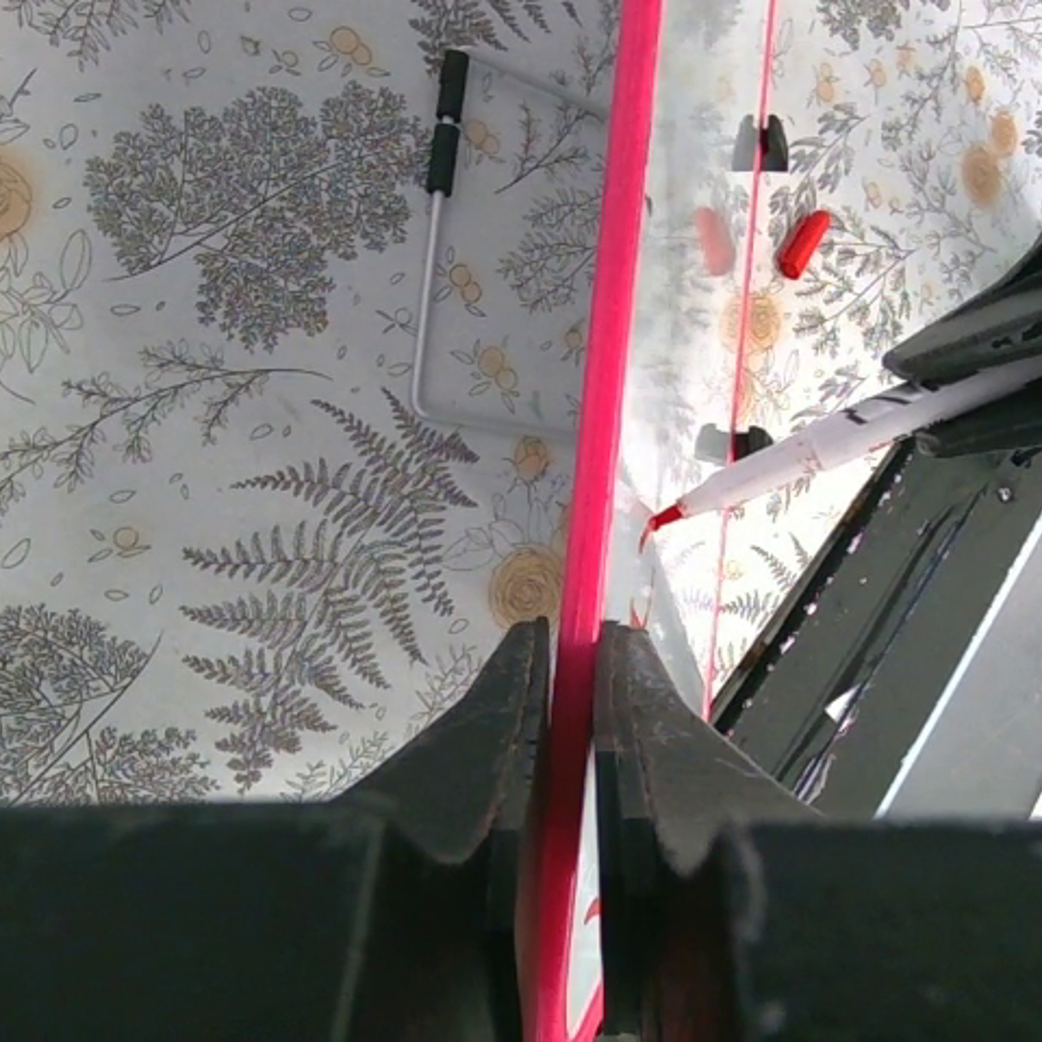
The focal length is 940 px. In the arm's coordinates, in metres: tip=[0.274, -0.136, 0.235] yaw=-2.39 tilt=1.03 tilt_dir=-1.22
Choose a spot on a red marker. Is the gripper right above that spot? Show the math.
Red marker: pixel (806, 237)
Where the gripper would land: (249, 600)
Error right in the image ≈ 0.273 m
Error up in the image ≈ 0.183 m
Image right, in the arm's axes = (cos(yaw), sin(yaw)) = (cos(-2.39), sin(-2.39)) = (-0.731, -0.683)
Image up, in the arm's axes = (-sin(yaw), cos(yaw)) = (0.683, -0.731)
Move = error right × image right + error up × image up = 0.273 × (-0.731, -0.683) + 0.183 × (0.683, -0.731) = (-0.075, -0.320) m
New position = tip + move = (0.274, -0.136) + (-0.075, -0.320) = (0.199, -0.456) m
Length of the move = √((-0.075)² + (-0.320)²) = 0.329 m
Lined up (within 0.02 m)? 0.329 ≥ 0.02, so no
